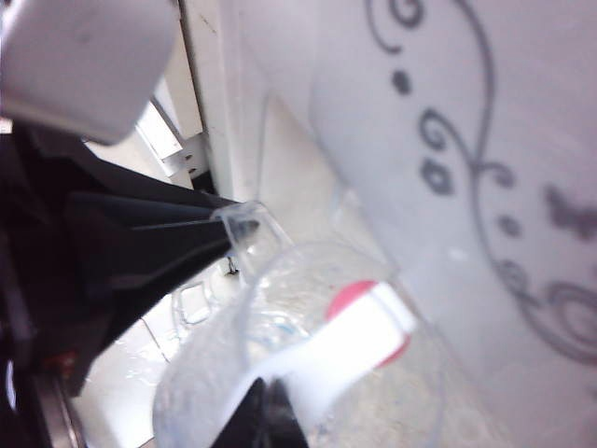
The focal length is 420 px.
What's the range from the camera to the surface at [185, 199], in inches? 5.7 inches
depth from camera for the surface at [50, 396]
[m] 0.109 metres
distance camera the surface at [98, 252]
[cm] 11.8 centimetres
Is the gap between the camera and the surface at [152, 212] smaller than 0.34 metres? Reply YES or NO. YES
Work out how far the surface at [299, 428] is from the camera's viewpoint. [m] 0.080 metres
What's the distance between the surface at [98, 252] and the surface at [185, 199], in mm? 36 millimetres
